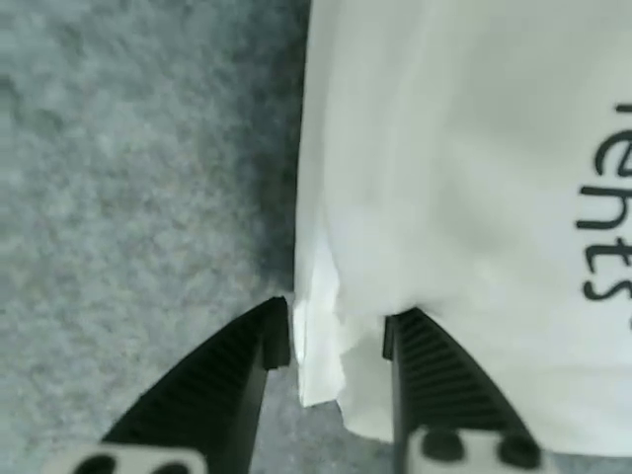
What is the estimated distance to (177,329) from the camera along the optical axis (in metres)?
0.134

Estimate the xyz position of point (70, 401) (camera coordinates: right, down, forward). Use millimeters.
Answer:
(-83, 55, 152)

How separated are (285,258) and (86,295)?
5.7 centimetres

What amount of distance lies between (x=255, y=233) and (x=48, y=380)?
9.1 cm

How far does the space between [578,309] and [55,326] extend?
0.147m

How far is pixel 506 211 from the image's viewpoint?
4.30 inches

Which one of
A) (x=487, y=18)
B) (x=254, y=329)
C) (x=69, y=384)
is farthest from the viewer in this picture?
(x=69, y=384)

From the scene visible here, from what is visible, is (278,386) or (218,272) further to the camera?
(278,386)

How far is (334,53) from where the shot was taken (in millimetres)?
91

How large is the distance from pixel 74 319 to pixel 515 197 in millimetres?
125

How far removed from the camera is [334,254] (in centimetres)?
11.5

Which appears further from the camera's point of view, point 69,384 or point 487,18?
point 69,384

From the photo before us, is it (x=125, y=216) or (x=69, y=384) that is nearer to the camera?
(x=125, y=216)

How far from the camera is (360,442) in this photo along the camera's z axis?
0.172 metres

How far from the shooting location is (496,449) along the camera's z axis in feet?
0.238

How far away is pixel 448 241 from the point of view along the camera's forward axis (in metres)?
0.114

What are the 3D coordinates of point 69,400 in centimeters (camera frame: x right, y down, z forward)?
(-8.3, 5.5, 15.2)

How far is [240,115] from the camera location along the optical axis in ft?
0.323

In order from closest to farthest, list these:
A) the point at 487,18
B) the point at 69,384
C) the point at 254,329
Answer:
the point at 487,18
the point at 254,329
the point at 69,384

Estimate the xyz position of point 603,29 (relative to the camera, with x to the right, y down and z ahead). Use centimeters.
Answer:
(5.9, -4.3, 9.1)

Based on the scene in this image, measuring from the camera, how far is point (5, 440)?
0.539 feet

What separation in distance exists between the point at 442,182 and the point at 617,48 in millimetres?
44
